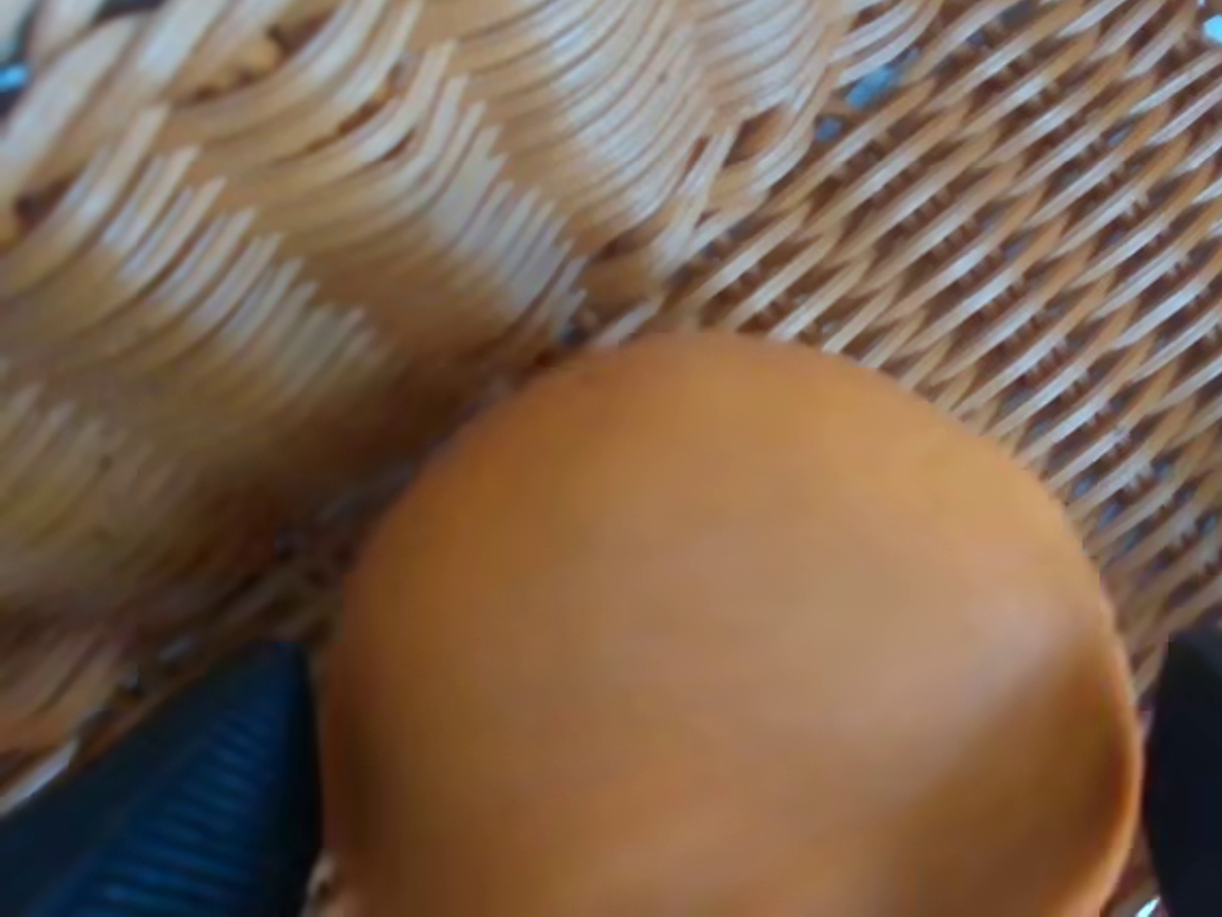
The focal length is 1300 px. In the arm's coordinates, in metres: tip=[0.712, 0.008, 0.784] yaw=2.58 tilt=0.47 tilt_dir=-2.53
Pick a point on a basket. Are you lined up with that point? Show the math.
Basket: pixel (359, 153)
Where the gripper would land: (734, 727)
Gap right in the image ~ -0.034 m
Gap up in the image ~ 0.053 m
Image right, in the arm's axes = (cos(yaw), sin(yaw)) = (cos(2.58), sin(2.58)) = (-0.846, 0.533)
Image up, in the arm's axes = (-sin(yaw), cos(yaw)) = (-0.533, -0.846)
Move = gap right * image right + gap up * image up = -0.034 * (-0.846, 0.533) + 0.053 * (-0.533, -0.846) = (0.001, -0.063) m
Goal = tip + move = (0.712, 0.008) + (0.001, -0.063) = (0.713, -0.055) m
Length of the move = sqrt(0.001**2 + (-0.063)**2) = 0.063 m
Lined up (within 0.02 m)? 0.063 >= 0.02, so no
